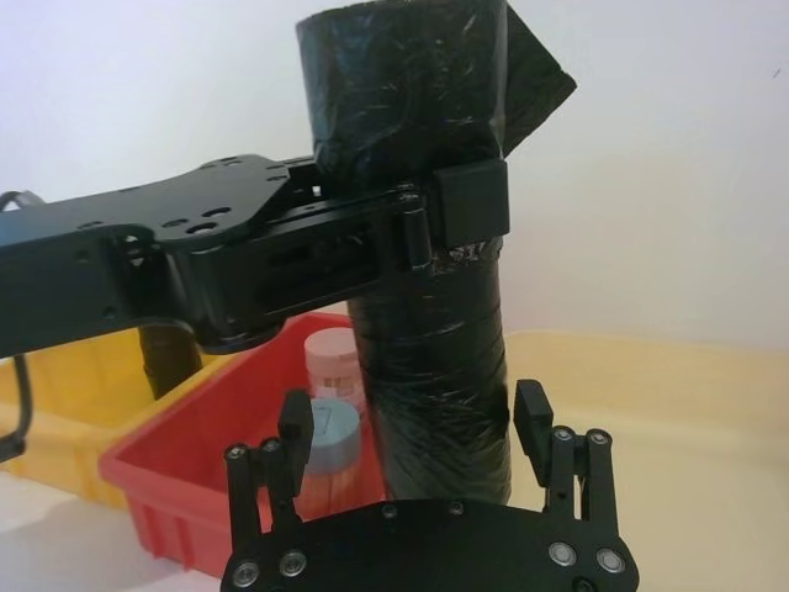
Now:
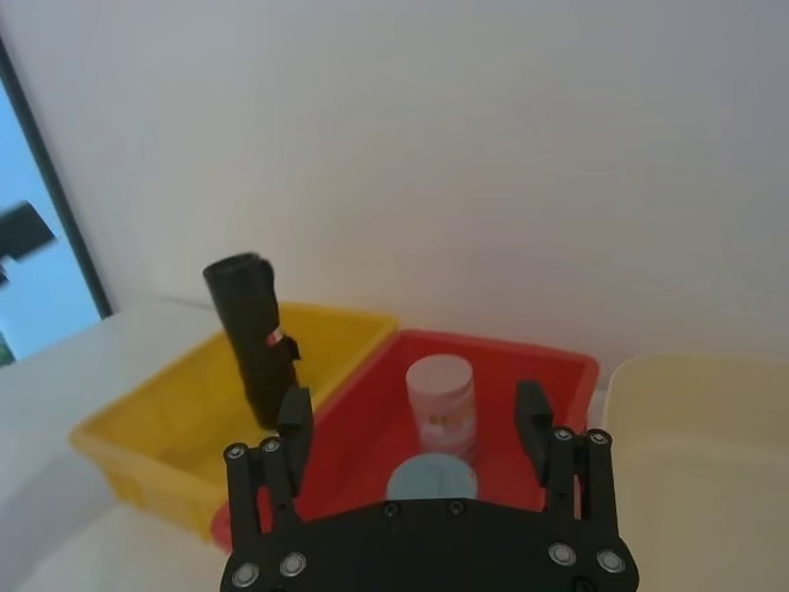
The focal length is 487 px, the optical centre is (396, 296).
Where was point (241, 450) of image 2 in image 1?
on the gripper
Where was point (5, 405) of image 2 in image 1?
out of view
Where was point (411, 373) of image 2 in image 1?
[308, 341]
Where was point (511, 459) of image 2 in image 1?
hidden
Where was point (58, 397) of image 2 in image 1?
out of view
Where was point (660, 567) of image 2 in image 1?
[515, 506]
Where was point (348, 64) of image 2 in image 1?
[271, 64]
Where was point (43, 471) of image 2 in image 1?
out of view
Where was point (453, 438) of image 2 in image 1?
[344, 401]
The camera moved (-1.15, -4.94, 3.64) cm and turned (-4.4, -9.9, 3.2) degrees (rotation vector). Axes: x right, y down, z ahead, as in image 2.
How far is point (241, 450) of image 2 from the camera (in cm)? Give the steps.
Match in image 1: it moves with the camera, so can't triangulate
Estimated depth ~ 14.8 cm
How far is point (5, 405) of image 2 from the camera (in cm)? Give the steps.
Match in image 1: out of view, so can't triangulate
Estimated depth ~ 52.4 cm
